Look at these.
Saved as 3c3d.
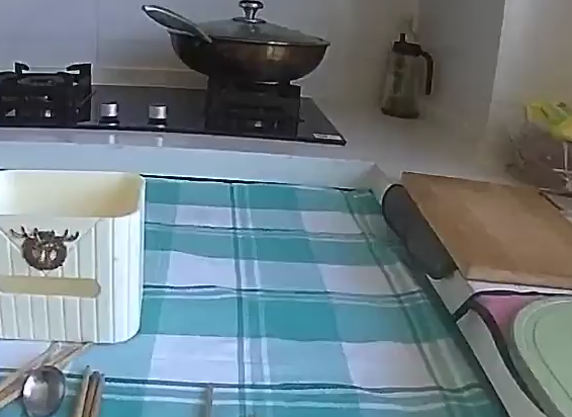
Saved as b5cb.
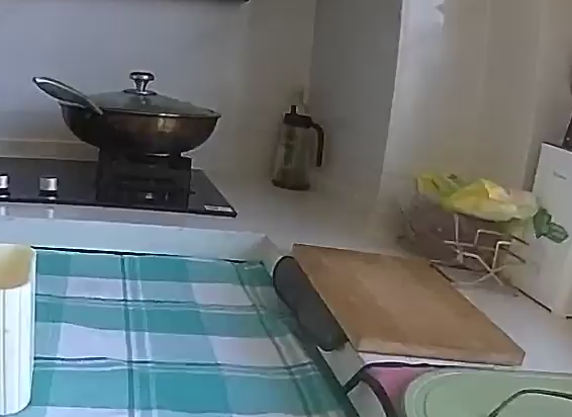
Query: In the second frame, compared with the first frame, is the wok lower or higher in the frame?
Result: lower
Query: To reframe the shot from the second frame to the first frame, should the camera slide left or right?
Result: left
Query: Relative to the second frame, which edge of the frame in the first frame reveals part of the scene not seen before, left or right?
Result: left
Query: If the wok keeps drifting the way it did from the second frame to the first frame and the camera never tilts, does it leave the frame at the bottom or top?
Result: top
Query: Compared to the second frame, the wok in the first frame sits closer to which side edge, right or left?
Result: right
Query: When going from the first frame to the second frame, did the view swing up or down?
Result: up
